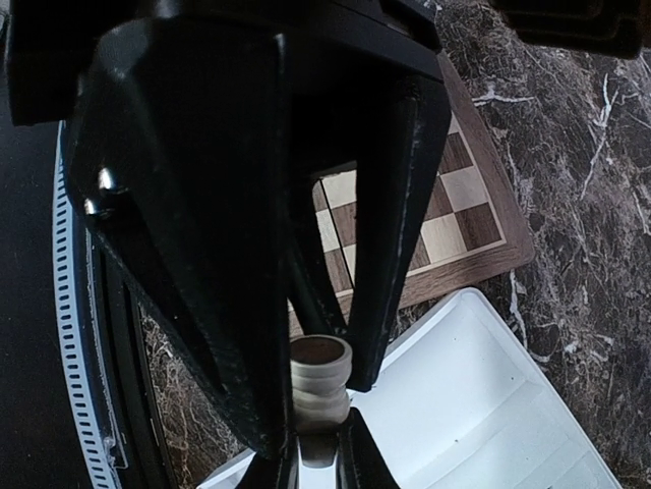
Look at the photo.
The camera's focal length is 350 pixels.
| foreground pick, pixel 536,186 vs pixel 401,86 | pixel 401,86 |
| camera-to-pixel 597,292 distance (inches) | 9 |
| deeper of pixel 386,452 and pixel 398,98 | pixel 386,452 |
